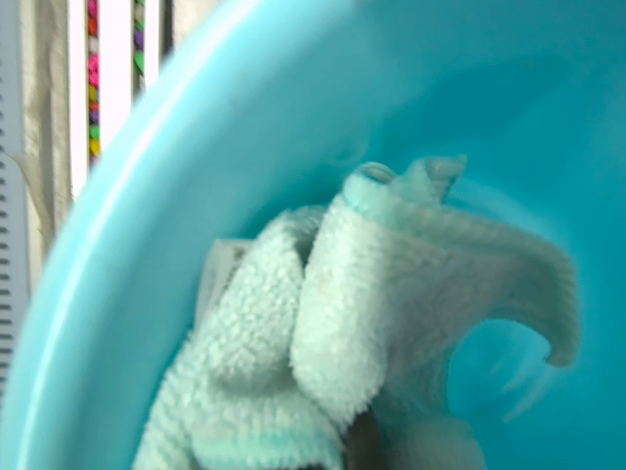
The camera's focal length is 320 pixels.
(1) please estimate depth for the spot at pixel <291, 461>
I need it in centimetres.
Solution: 6.3 centimetres.
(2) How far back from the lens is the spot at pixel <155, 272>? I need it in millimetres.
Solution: 62 millimetres.
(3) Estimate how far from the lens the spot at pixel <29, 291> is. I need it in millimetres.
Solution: 270 millimetres.
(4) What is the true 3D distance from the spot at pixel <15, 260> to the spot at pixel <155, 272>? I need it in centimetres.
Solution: 28.4 centimetres.
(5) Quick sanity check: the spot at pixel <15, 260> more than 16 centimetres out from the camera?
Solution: Yes.
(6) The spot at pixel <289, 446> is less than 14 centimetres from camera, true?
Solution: Yes.
